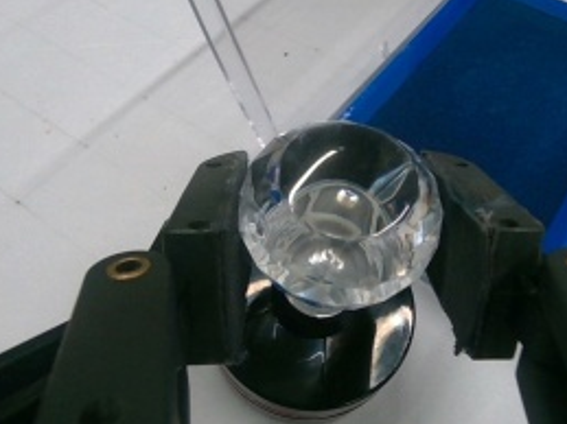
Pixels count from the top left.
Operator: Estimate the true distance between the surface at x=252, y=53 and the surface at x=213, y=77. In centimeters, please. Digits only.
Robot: 2.1
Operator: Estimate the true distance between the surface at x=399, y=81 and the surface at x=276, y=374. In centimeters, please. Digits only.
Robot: 11.3
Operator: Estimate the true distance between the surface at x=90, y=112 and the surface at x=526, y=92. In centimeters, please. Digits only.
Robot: 16.3
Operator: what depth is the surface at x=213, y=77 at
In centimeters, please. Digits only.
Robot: 19.5
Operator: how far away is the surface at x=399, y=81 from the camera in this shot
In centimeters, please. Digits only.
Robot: 16.9
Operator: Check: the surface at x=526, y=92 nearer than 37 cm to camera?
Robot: yes
